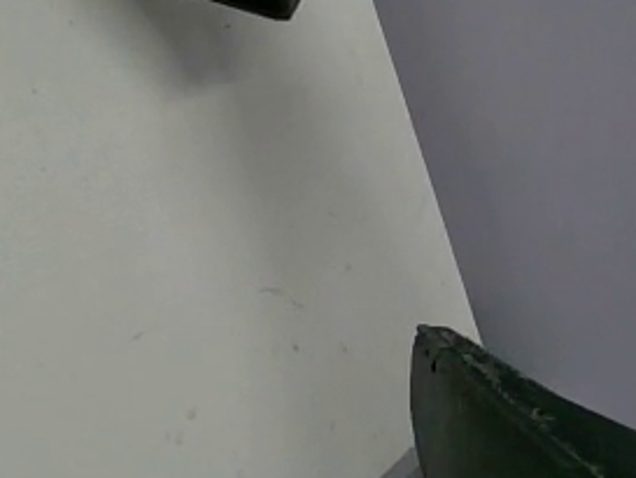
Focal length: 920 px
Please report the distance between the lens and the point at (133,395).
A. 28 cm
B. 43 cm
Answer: B
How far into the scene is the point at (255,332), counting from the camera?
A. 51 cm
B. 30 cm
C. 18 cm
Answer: A
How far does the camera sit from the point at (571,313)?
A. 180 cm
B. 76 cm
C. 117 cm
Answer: B
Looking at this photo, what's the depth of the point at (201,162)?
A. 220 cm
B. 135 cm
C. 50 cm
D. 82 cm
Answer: C
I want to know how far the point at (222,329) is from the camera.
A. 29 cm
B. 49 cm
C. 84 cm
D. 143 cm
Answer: B
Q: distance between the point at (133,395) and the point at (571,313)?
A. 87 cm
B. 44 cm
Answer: B
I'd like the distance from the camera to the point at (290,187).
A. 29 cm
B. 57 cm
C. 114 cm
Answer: B
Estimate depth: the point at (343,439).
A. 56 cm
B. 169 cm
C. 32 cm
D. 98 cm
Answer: A
